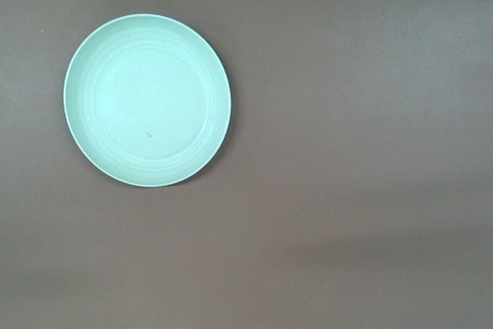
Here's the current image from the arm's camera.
| width (the plate @ <148, 98>) | 8.9 in. |
